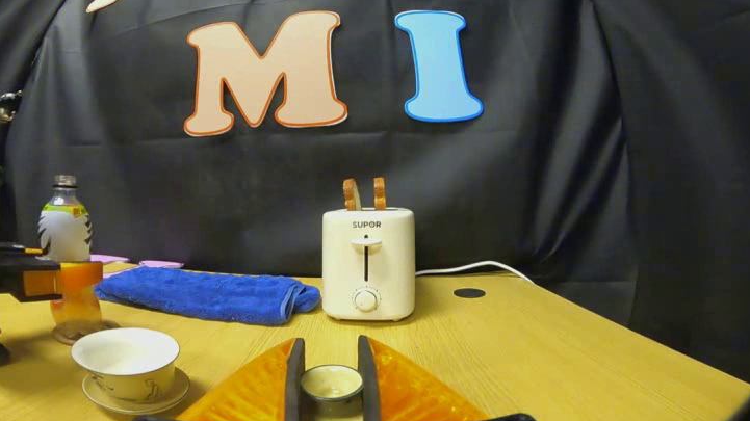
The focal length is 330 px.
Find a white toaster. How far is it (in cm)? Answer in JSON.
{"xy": [366, 234], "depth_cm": 42.7}
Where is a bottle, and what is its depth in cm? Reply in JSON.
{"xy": [66, 221], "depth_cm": 28.5}
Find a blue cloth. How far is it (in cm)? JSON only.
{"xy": [255, 299], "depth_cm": 46.5}
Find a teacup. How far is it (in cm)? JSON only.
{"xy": [126, 357], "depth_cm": 20.5}
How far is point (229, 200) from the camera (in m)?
0.78
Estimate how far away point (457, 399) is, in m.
0.08
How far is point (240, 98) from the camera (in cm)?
74.5
